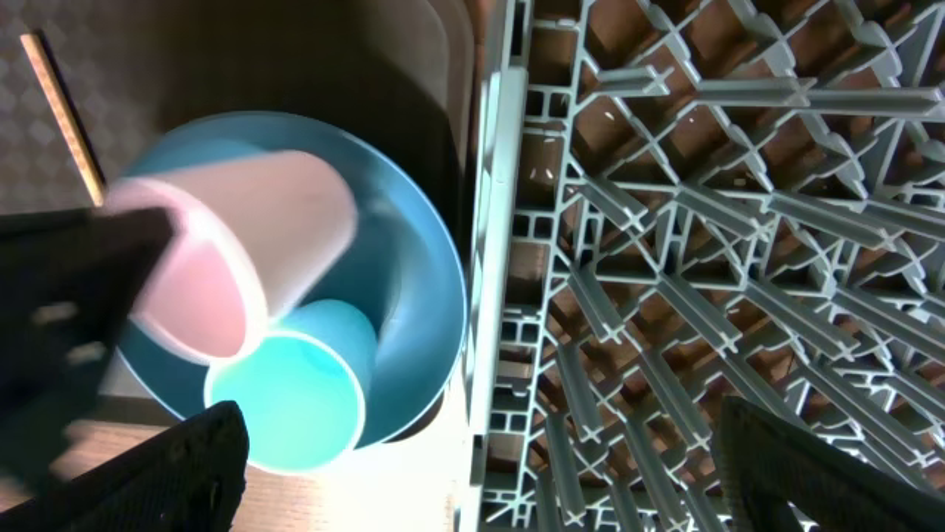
Rotating the image by a full turn, which half holds the grey lattice plastic rack at pixel [710, 130], left or right?
Answer: right
If the gripper moved a little to the left in this view, would it get closer to the light blue cup at pixel [297, 384]?
Answer: yes
From the camera's point of view, which way should the gripper move to get away from the light blue cup at pixel [297, 384], right or left?
Answer: right
